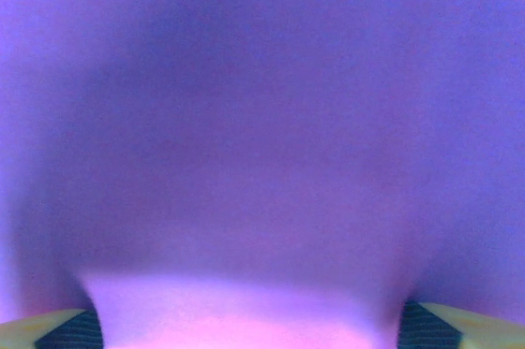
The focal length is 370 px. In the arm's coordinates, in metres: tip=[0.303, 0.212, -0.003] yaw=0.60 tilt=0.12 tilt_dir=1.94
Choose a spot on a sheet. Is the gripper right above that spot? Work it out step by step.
Sheet: pixel (240, 144)
Spot straight below the gripper: (246, 321)
Gap right in the picture ≈ -0.001 m
Gap up in the picture ≈ 0.047 m
Picture right, in the arm's axes = (cos(yaw), sin(yaw)) = (cos(0.60), sin(0.60)) = (0.825, 0.565)
Picture up, in the arm's axes = (-sin(yaw), cos(yaw)) = (-0.565, 0.825)
Move = gap right × picture right + gap up × picture up = -0.001 × (0.825, 0.565) + 0.047 × (-0.565, 0.825) = (-0.027, 0.038) m
Target = tip + move = (0.303, 0.212) + (-0.027, 0.038) = (0.276, 0.250) m
Length of the move = √((-0.027)² + 0.038²) = 0.047 m
Lined up (within 0.02 m)? 0.047 ≥ 0.02, so no
